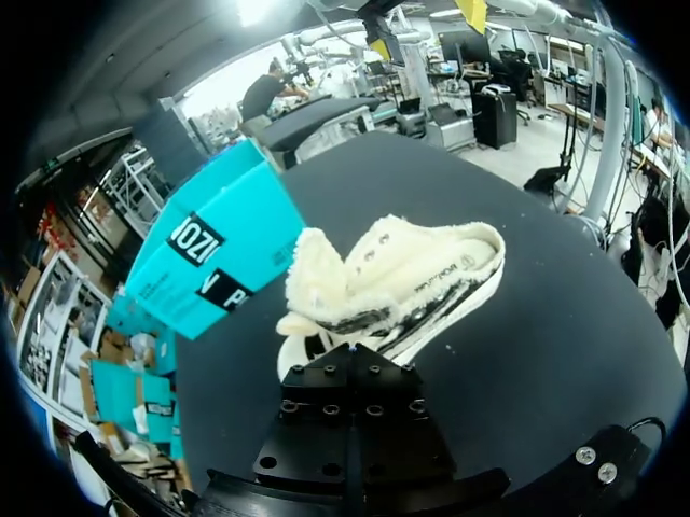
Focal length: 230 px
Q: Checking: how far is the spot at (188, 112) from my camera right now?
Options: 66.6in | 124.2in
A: 124.2in
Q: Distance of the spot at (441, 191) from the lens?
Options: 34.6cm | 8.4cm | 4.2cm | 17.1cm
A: 34.6cm
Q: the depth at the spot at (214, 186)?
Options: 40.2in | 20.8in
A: 20.8in
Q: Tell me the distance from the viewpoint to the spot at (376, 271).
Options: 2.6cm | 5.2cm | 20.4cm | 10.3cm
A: 20.4cm
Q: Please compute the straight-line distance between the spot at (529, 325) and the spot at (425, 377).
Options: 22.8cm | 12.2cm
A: 12.2cm
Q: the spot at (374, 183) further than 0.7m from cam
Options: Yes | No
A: No
